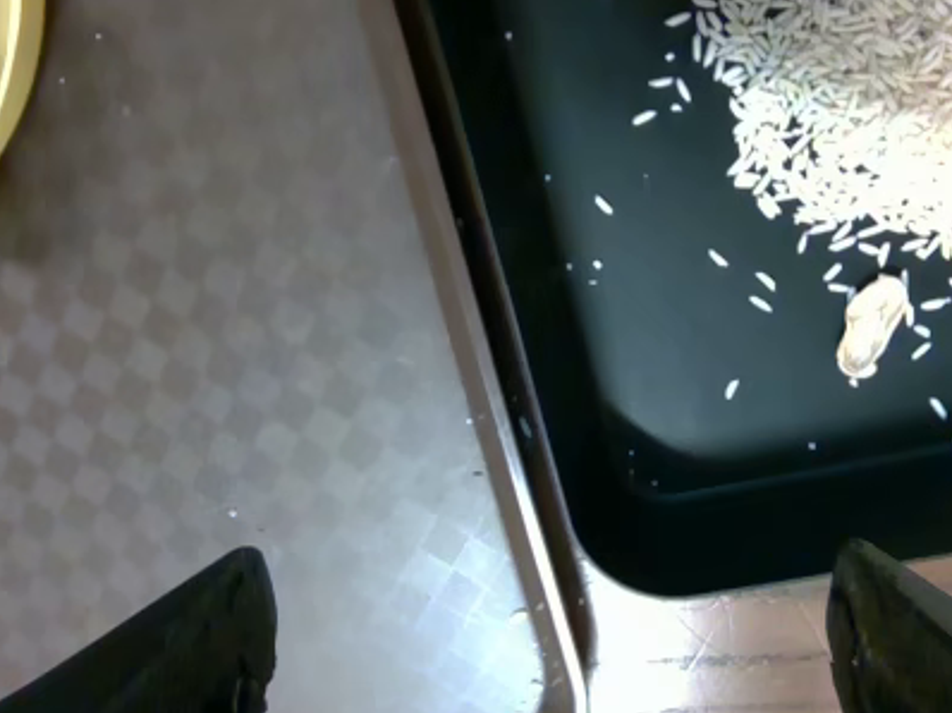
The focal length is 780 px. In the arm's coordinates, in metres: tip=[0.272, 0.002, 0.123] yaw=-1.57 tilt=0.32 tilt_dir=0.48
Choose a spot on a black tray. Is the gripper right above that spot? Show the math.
Black tray: pixel (721, 489)
Going straight down, the gripper lands at: (606, 382)
Error right in the image ≈ 0.033 m
Error up in the image ≈ -0.031 m
Image right, in the arm's axes = (cos(yaw), sin(yaw)) = (cos(-1.57), sin(-1.57)) = (0.001, -1.000)
Image up, in the arm's axes = (-sin(yaw), cos(yaw)) = (1.000, 0.001)
Move = error right · image right + error up · image up = 0.033 · (0.001, -1.000) + (-0.031) · (1.000, 0.001) = (-0.031, -0.033) m
New position = tip + move = (0.272, 0.002) + (-0.031, -0.033) = (0.241, -0.031) m
Length of the move = √((-0.031)² + (-0.033)²) = 0.045 m
Lined up (within 0.02 m)? 0.045 ≥ 0.02, so no
